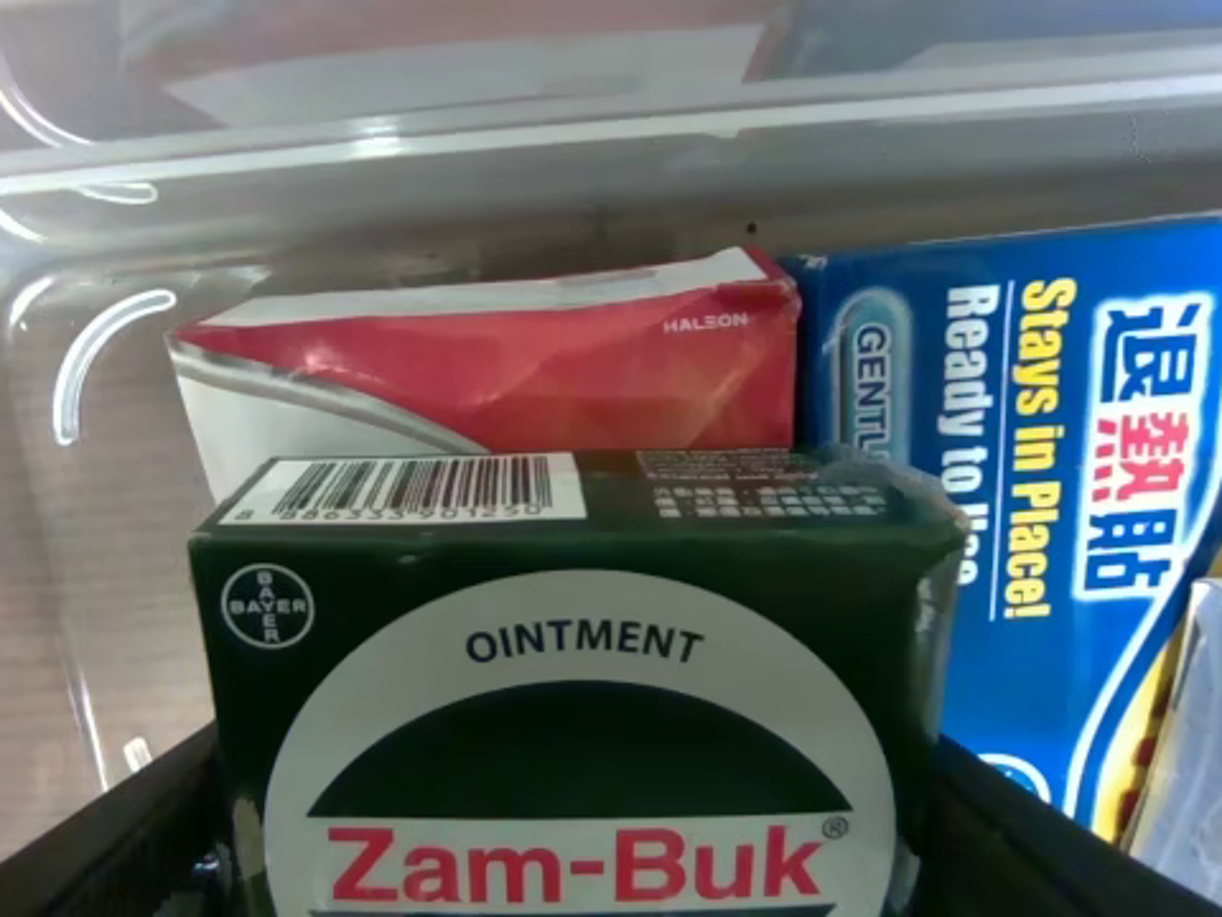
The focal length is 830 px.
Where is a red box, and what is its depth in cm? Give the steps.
Position in the image: (490, 370)
Endpoints: (183, 402), (794, 343)
Apparent size = √((794 − 183)² + (402 − 343)²) = 614 px
Real size ≈ 6.7 cm
Distance from the camera = focal length × real size ÷ apparent size = 830 × 6.7 ÷ 614 = 9.1 cm
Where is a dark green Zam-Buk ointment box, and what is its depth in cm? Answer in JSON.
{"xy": [576, 689], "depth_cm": 6.7}
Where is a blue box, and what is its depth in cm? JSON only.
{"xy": [1098, 513], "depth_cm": 9.7}
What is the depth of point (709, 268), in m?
0.097
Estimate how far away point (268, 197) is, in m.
0.124
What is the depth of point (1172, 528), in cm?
9.7
